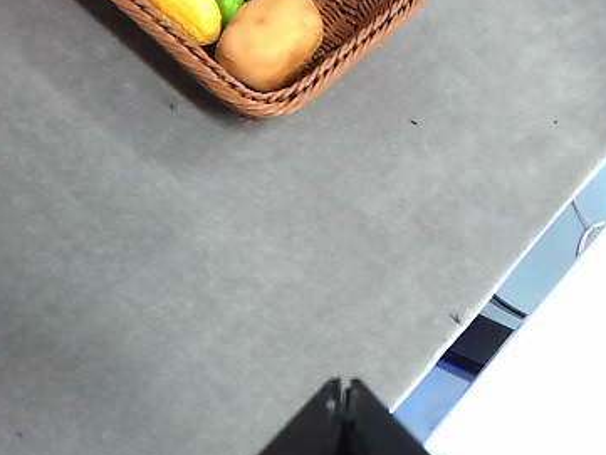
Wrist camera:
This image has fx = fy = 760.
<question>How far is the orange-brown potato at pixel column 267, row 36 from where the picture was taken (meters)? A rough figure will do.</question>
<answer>I'd say 0.55m.</answer>
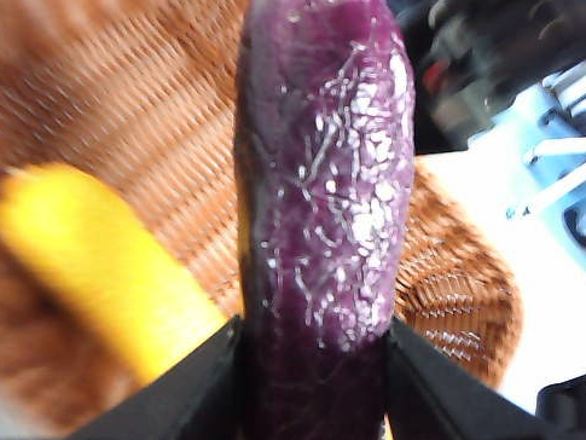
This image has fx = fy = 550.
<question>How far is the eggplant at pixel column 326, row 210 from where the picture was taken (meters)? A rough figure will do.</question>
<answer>I'd say 0.10m.</answer>
